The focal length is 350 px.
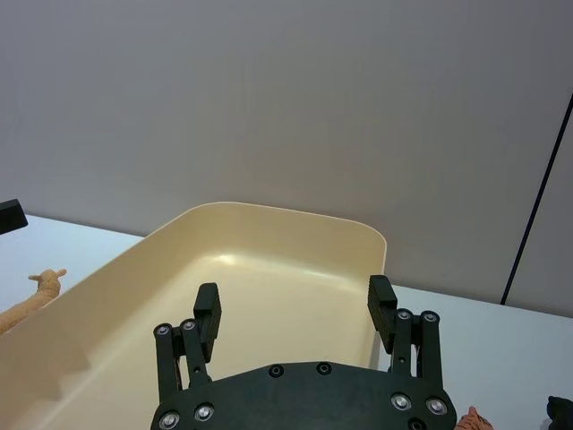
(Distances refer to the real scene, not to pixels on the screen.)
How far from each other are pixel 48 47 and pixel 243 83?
27.9cm

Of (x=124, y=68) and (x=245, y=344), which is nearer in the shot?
(x=245, y=344)

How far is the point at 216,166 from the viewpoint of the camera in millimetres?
455

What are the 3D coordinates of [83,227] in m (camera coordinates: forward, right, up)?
(0.579, -0.335, -0.019)

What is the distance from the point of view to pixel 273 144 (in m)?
0.414

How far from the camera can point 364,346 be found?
0.337m

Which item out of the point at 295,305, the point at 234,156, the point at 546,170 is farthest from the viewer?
the point at 234,156

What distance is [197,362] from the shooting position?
135 mm

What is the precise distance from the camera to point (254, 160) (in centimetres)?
43.2

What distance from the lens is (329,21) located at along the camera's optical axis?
335 mm

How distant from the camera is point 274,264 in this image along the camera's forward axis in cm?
46.2

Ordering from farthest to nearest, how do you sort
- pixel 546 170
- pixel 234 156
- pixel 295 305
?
pixel 234 156, pixel 295 305, pixel 546 170

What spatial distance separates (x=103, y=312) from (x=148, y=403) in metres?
0.093

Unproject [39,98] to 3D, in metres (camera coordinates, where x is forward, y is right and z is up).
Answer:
(0.498, -0.352, 0.166)

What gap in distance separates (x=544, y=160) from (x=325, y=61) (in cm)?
22.8

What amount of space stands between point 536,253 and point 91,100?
0.570 meters

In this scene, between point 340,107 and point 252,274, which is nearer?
point 340,107

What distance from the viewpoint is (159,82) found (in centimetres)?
42.7

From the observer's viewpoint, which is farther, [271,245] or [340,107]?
[271,245]

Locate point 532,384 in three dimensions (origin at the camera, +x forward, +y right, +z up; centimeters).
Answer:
(31.6, 22.2, -15.3)

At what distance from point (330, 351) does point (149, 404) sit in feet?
0.554

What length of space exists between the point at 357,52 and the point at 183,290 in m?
0.323

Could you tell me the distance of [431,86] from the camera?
1.085 feet
